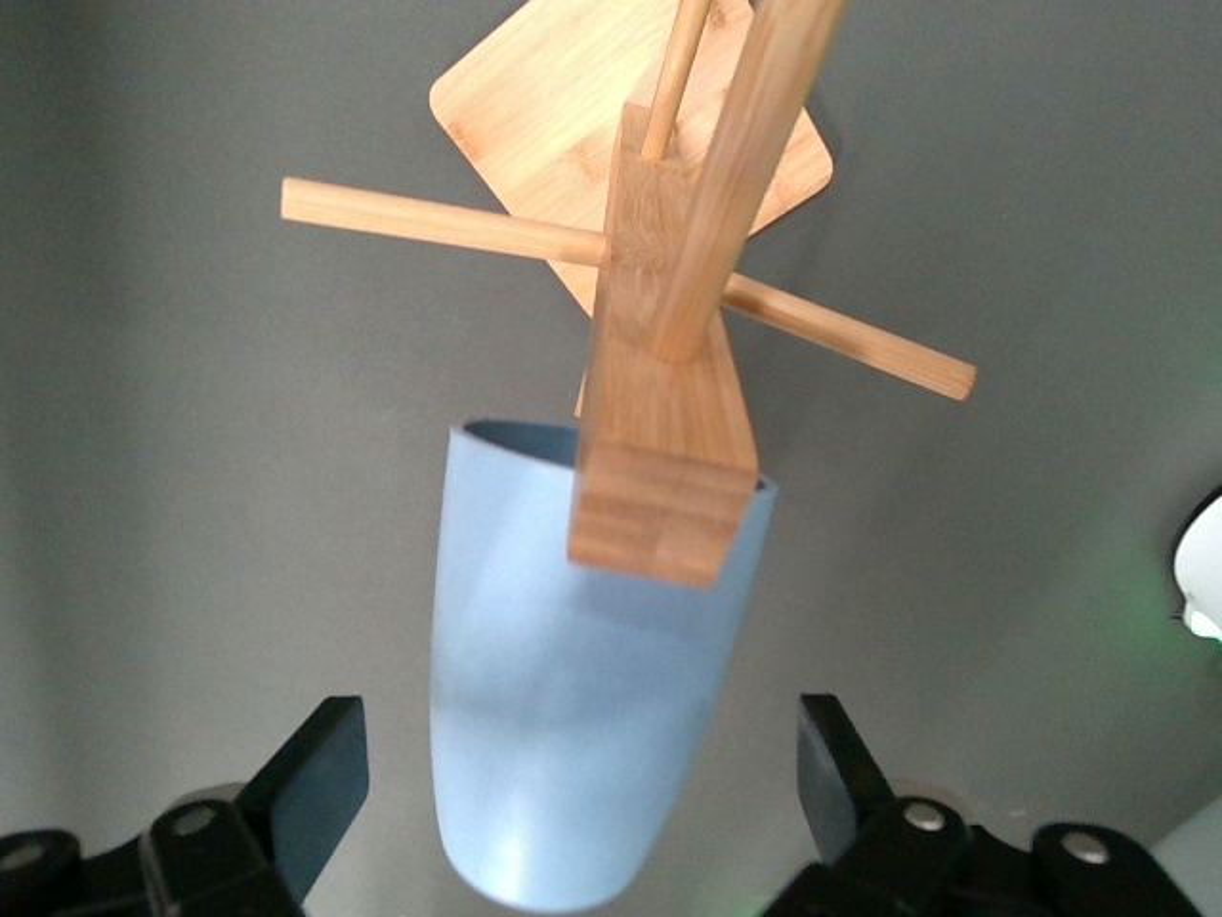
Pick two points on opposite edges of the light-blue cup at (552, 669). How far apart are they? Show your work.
Physical size ≈ 6.9 cm
Edges: (432, 639), (712, 711)
Size in the image = √((712 − 432)² + (711 − 639)²) = 289 px
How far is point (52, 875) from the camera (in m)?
0.094
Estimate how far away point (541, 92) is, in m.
0.372
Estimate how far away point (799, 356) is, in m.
0.467
